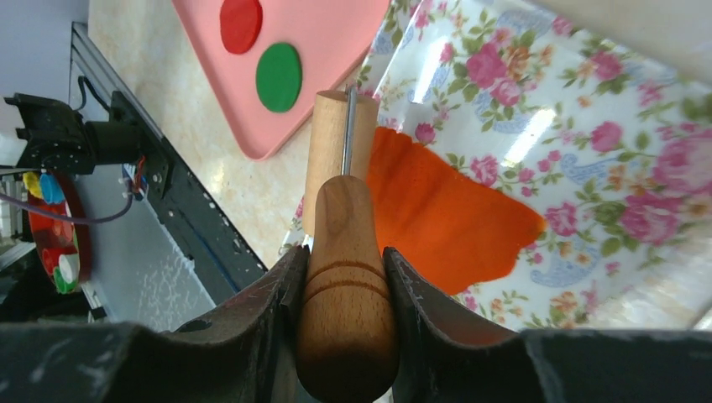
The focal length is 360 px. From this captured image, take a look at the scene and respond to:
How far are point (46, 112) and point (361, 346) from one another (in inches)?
21.00

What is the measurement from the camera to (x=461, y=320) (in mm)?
76

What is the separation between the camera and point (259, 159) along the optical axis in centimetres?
36.5

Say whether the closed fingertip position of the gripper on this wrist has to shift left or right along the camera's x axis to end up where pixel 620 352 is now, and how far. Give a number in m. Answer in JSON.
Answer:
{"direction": "right", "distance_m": 0.028}

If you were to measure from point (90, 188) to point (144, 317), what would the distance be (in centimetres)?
29.2

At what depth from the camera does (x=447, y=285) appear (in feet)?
0.868

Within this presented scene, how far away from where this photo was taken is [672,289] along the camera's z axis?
0.186m

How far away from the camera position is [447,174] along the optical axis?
0.818ft

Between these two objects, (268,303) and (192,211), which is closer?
(268,303)

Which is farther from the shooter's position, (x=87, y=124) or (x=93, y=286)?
(x=93, y=286)

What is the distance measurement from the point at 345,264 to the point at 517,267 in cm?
16.1

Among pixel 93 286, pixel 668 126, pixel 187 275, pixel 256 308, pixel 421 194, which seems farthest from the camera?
pixel 93 286

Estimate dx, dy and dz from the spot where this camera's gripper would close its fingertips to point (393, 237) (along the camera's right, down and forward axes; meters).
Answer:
(0.033, 0.006, 0.139)

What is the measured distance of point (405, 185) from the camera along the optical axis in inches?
10.71

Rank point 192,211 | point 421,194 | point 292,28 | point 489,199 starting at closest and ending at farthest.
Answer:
point 489,199 < point 421,194 < point 292,28 < point 192,211

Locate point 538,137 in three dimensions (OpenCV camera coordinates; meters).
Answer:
(0.107, -0.039, 0.212)

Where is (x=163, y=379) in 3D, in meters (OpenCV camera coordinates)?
(-0.022, 0.020, 0.042)

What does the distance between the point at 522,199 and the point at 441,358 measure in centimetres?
19.1

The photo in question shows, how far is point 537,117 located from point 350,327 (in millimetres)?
180

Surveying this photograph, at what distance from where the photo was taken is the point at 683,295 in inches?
7.24

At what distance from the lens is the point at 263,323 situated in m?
0.074

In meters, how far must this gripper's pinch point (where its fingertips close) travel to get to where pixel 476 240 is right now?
0.128

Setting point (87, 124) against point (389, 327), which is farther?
point (87, 124)

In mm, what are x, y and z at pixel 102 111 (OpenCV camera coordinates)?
(-449, -164, 634)

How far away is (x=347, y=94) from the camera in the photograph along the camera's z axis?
224 millimetres

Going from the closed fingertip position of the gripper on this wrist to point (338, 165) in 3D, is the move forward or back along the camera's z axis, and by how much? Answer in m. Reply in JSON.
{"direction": "forward", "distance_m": 0.074}

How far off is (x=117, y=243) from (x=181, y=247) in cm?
26.0
